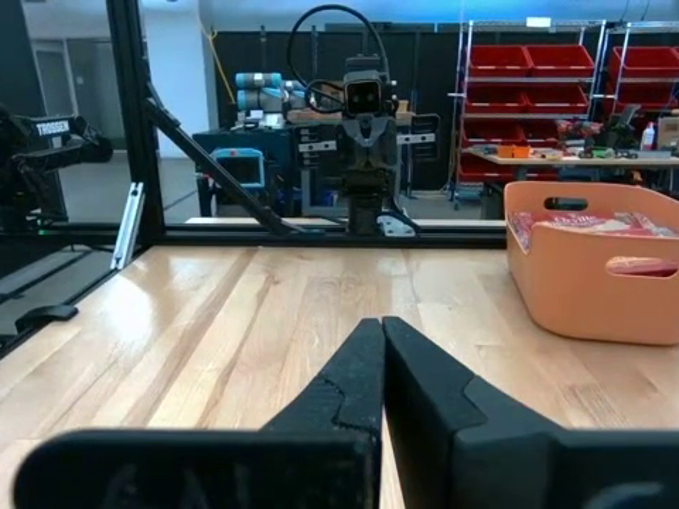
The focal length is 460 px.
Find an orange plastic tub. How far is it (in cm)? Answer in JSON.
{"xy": [590, 303], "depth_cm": 44.0}
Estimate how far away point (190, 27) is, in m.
4.83
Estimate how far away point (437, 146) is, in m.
0.59
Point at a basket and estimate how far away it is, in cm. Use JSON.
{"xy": [562, 61], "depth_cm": 382.2}
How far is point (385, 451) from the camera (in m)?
0.33
